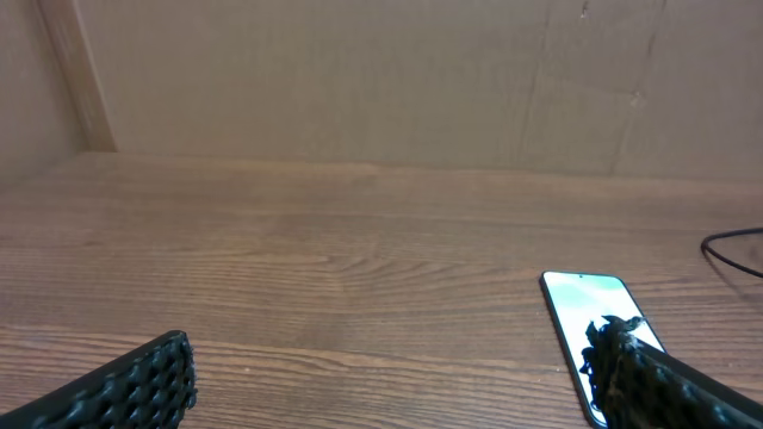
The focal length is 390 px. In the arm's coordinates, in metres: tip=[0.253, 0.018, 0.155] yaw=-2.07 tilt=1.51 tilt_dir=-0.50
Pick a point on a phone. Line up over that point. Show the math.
Phone: pixel (587, 297)
Spot straight below the gripper: below the image
Error right in the image ≈ 0.189 m
Error up in the image ≈ 0.198 m
Image right, in the arm's axes = (cos(yaw), sin(yaw)) = (cos(-2.07), sin(-2.07)) = (-0.479, -0.878)
Image up, in the arm's axes = (-sin(yaw), cos(yaw)) = (0.878, -0.479)
Move = error right × image right + error up × image up = 0.189 × (-0.479, -0.878) + 0.198 × (0.878, -0.479) = (0.083, -0.261) m
Goal = tip + move = (0.253, 0.018) + (0.083, -0.261) = (0.336, -0.243) m
Length of the move = √(0.083² + (-0.261)²) = 0.274 m
Lined up before the move (within 0.02 m)? 0.274 ≥ 0.02, so no
